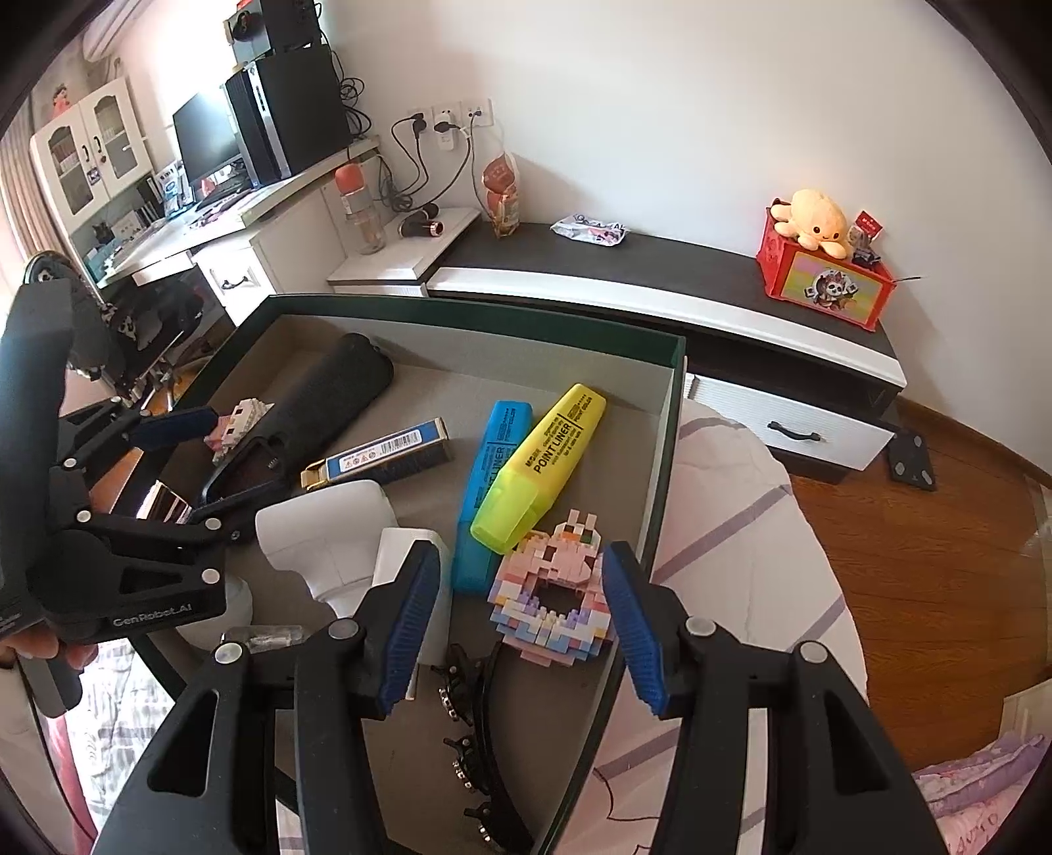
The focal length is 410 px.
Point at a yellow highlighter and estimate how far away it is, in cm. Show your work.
Position in the image: (527, 485)
Endpoints: (514, 452), (565, 484)
Span in the image = √((565 - 514)² + (484 - 452)²) = 60 px
True span ≈ 2.6 cm
Depth = focal length × true span / span in the image = 410 × 2.6 / 60 = 17.8 cm
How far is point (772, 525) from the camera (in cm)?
17.0
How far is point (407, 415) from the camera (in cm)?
23.2
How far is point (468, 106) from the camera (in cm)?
78.0
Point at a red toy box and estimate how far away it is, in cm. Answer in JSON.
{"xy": [841, 289], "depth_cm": 66.3}
